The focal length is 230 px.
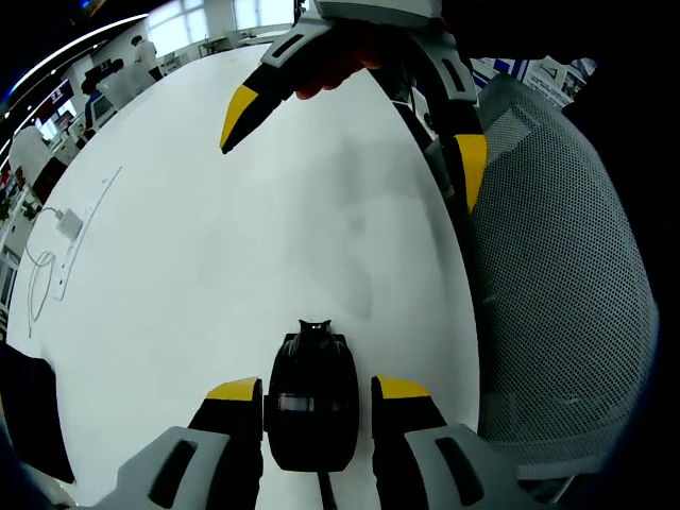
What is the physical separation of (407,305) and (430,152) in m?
0.25

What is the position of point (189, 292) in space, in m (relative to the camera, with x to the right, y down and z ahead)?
(-0.132, 0.023, 0.187)

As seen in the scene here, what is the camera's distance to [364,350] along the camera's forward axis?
17.5 cm

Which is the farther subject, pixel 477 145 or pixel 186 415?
pixel 186 415

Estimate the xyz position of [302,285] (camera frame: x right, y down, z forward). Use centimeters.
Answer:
(-2.2, 1.4, 19.6)

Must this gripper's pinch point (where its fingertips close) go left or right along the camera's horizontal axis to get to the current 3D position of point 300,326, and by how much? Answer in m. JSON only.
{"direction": "left", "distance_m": 0.026}

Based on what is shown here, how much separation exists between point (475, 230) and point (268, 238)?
0.791ft

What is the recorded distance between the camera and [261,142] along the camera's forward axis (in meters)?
0.29

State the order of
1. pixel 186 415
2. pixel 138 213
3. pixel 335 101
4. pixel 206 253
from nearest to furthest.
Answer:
pixel 186 415 < pixel 206 253 < pixel 138 213 < pixel 335 101

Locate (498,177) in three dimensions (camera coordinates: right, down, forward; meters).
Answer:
(0.198, -0.105, 0.190)

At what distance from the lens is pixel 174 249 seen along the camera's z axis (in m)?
0.21

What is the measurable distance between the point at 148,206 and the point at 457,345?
16.07 inches

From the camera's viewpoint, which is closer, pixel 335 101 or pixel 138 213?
pixel 138 213

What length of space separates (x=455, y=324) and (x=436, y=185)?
18.5 cm

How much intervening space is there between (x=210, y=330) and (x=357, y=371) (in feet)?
0.42

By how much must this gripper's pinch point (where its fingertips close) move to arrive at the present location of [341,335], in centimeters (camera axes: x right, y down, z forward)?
(0.7, -0.6, 5.7)

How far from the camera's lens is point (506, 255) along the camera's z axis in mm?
187

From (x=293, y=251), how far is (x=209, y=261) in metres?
0.09

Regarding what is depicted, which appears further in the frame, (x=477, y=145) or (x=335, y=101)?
(x=335, y=101)

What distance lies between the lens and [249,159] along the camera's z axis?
269 millimetres

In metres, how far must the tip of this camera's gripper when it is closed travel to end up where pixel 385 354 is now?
0.07

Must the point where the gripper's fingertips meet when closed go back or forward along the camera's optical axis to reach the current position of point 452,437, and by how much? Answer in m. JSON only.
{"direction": "back", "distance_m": 0.070}

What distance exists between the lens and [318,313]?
186 mm

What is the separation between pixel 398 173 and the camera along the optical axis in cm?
26.8

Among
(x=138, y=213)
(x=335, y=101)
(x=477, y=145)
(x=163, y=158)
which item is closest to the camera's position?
(x=477, y=145)

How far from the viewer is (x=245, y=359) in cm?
16.6

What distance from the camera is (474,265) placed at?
23.1 centimetres
